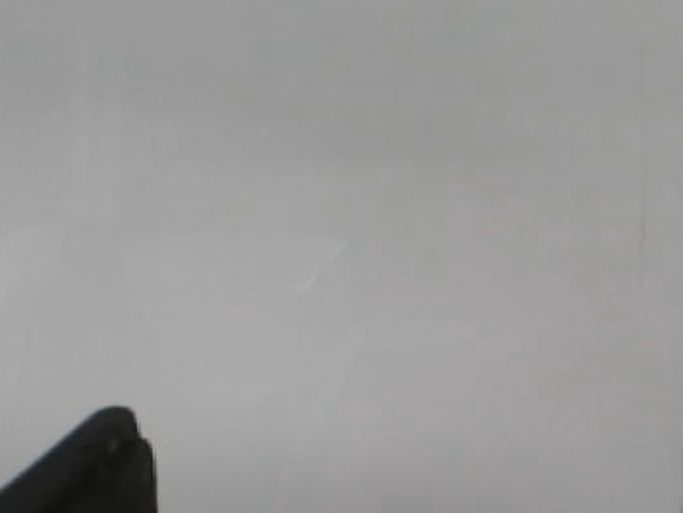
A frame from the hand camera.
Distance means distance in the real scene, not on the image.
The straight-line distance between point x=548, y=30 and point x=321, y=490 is 212 millimetres.
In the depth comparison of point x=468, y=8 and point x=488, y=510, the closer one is point x=468, y=8.
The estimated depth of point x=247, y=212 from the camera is 346 millimetres.
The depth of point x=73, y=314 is 375 millimetres.
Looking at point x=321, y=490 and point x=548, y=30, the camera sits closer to point x=548, y=30.
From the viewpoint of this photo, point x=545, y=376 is 368 millimetres away.
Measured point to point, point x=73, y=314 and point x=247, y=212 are 83 millimetres apart.
